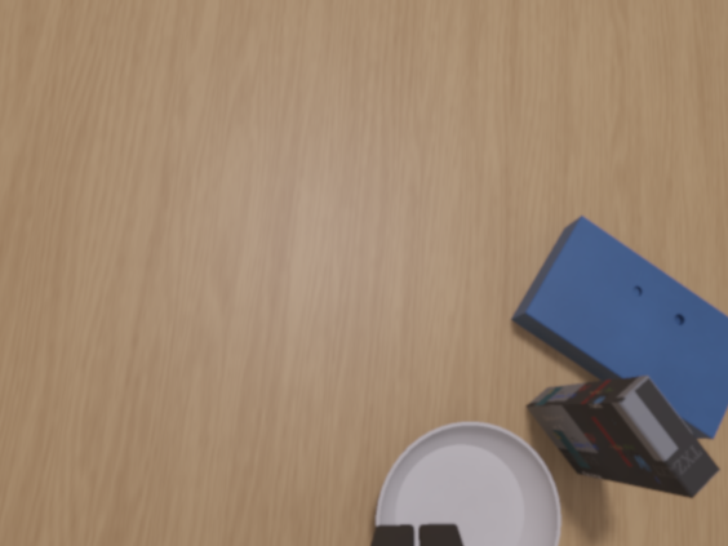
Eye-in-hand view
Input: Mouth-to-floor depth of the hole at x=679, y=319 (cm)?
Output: 0.5cm
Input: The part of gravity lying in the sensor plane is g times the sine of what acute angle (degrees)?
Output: 15°
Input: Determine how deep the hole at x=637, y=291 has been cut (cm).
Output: 0.3cm
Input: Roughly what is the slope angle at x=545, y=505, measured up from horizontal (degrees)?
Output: 63°
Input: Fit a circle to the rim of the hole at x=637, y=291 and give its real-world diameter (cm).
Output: 0.6cm
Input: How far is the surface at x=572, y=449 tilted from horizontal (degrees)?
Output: 90°
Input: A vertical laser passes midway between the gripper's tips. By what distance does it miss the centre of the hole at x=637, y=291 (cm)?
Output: 19.4cm
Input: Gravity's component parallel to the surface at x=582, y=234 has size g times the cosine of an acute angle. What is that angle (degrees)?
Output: 90°
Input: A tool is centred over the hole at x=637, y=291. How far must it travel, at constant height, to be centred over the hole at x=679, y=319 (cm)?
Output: 3.1cm
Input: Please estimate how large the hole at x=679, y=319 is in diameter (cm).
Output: 0.7cm
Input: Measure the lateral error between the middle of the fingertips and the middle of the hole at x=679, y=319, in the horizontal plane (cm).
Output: 20.9cm
